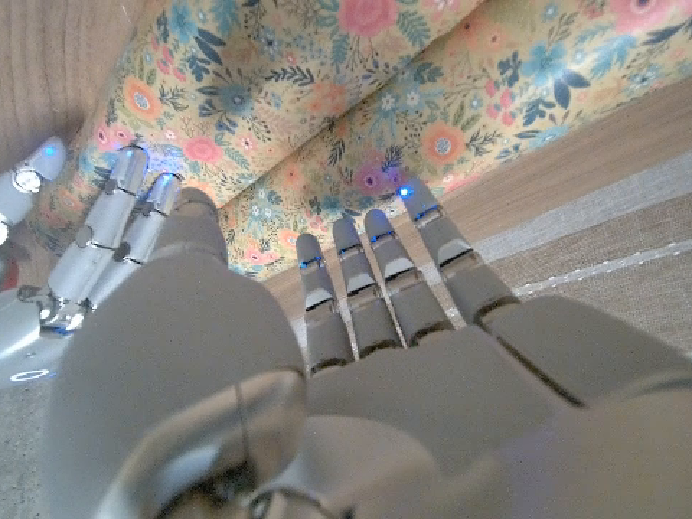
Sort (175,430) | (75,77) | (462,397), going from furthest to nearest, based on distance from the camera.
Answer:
1. (75,77)
2. (462,397)
3. (175,430)

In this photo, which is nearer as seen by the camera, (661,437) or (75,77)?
(661,437)

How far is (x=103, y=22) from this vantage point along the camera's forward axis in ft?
0.593

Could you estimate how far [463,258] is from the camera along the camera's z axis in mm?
100

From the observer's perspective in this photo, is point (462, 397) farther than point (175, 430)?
Yes

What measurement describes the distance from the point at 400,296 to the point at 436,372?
42 mm

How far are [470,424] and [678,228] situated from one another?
19.60 inches

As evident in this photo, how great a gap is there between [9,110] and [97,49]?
0.096 m

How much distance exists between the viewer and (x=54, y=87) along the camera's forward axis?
0.209 metres

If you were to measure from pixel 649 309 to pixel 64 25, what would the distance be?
0.590m

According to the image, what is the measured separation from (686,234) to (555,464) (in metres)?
0.493

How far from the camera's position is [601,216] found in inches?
17.71

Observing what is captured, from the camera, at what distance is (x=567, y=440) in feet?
0.170

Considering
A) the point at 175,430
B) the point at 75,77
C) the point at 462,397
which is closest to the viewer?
the point at 175,430

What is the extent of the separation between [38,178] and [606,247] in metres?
0.596

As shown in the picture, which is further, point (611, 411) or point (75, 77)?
point (75, 77)

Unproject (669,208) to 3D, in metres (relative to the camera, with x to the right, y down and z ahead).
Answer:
(0.375, -0.054, 0.409)

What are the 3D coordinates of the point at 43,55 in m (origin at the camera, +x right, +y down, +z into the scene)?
(-0.191, -0.119, 0.190)

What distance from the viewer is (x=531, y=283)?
1.613 feet

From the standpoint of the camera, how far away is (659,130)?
1.187 ft

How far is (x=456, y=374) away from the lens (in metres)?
0.063

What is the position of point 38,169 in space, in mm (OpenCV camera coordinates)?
(-213, -57, 206)

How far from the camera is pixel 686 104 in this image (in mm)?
331
